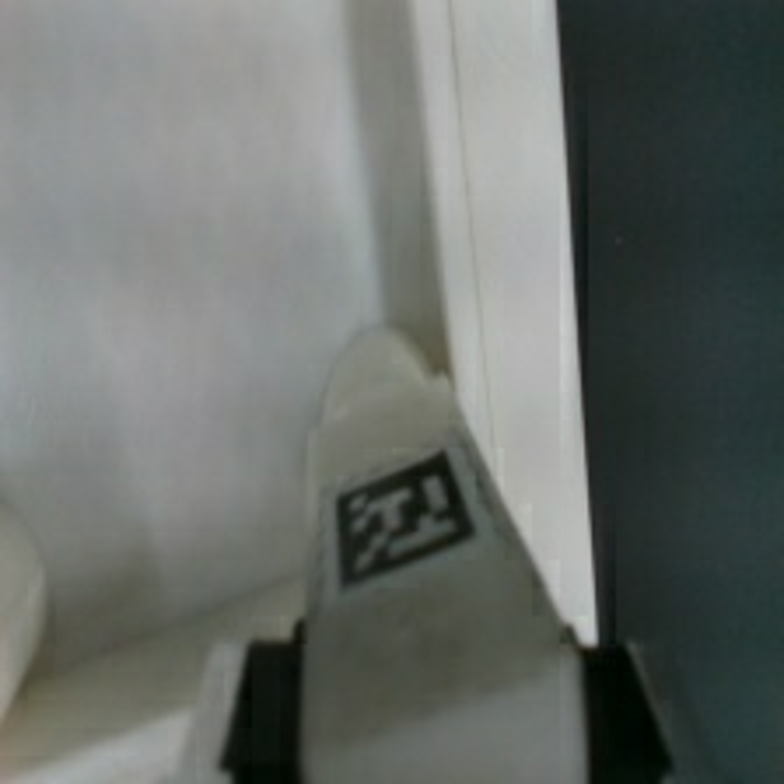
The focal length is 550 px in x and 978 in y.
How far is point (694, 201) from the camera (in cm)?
15.0
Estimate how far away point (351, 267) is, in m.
0.146
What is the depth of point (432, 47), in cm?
11.3
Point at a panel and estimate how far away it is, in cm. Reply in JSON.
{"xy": [491, 211], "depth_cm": 12.0}
